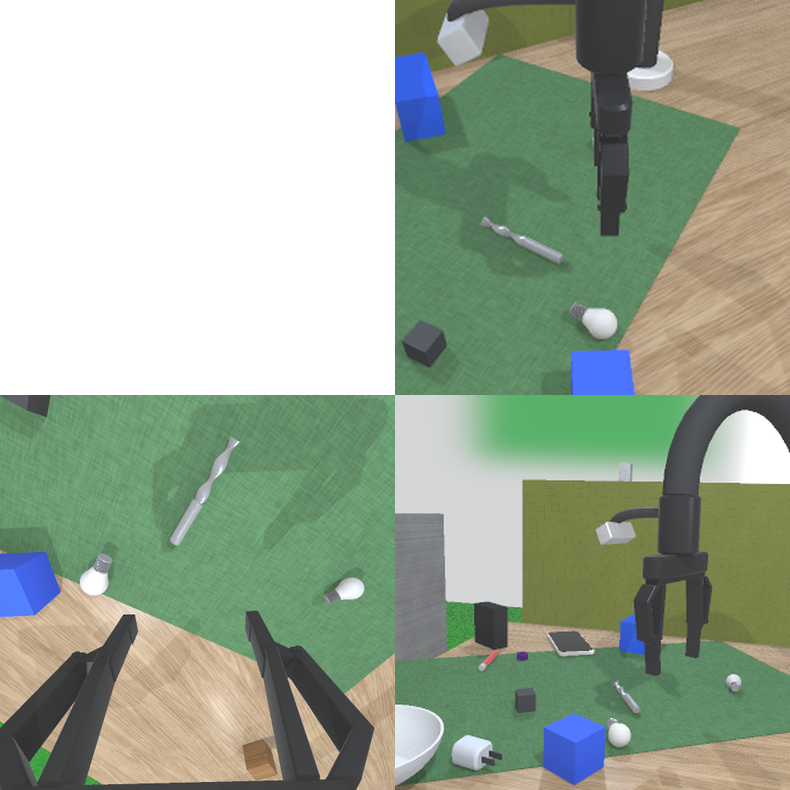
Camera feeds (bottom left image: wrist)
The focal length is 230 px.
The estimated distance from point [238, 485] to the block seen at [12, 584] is 20.9 centimeters.
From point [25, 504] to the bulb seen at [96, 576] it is 8.7 centimeters.
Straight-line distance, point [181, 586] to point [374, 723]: 38.4 centimeters.
